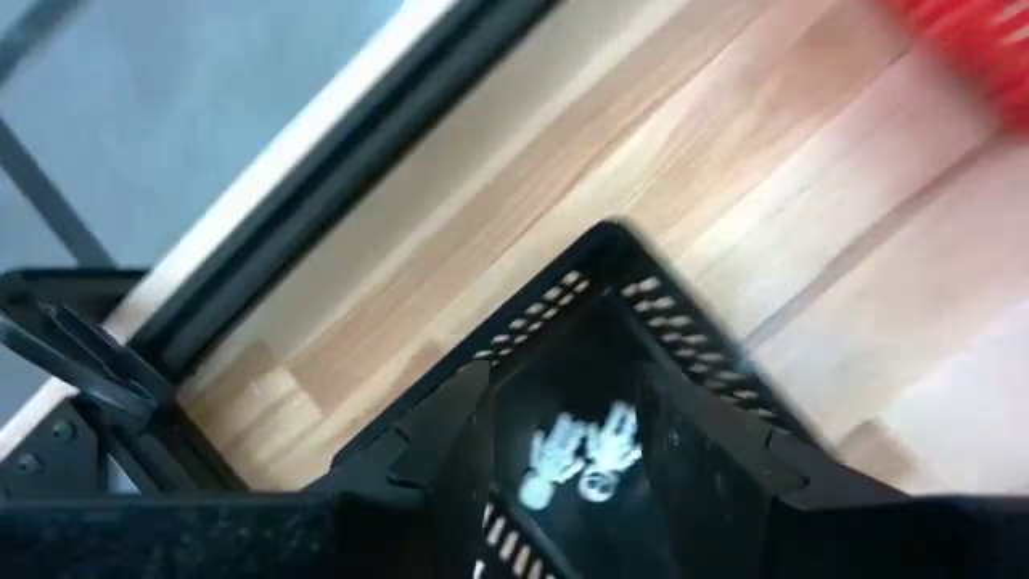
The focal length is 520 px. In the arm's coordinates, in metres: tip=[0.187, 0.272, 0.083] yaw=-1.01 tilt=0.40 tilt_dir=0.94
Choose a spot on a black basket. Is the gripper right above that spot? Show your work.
Black basket: at (602, 319)
Going straight down, the gripper lands at: (582, 350)
Error right in the image ≈ 0.007 m
Error up in the image ≈ 0.011 m
Image right, in the arm's axes = (cos(yaw), sin(yaw)) = (cos(-1.01), sin(-1.01)) = (0.532, -0.847)
Image up, in the arm's axes = (-sin(yaw), cos(yaw)) = (0.847, 0.532)
Move = error right × image right + error up × image up = 0.007 × (0.532, -0.847) + 0.011 × (0.847, 0.532) = (0.013, 0.000) m
Target = tip + move = (0.187, 0.272) + (0.013, 0.000) = (0.200, 0.272) m
Distance to move = √(0.013² + 0.000²) = 0.013 m
Lined up (within 0.02 m)? 0.013 < 0.02, so yes
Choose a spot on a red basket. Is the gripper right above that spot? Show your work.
Red basket: at (976, 29)
Going straight down, the gripper lands at: (582, 350)
Error right in the image ≈ 0.121 m
Error up in the image ≈ 0.100 m
Image right, in the arm's axes = (cos(yaw), sin(yaw)) = (cos(-1.01), sin(-1.01)) = (0.532, -0.847)
Image up, in the arm's axes = (-sin(yaw), cos(yaw)) = (0.847, 0.532)
Move = error right × image right + error up × image up = 0.121 × (0.532, -0.847) + 0.100 × (0.847, 0.532) = (0.149, -0.049) m
Target = tip + move = (0.187, 0.272) + (0.149, -0.049) = (0.336, 0.223) m
Distance to move = √(0.149² + (-0.049)²) = 0.157 m
Lined up (within 0.02 m)? 0.157 ≥ 0.02, so no
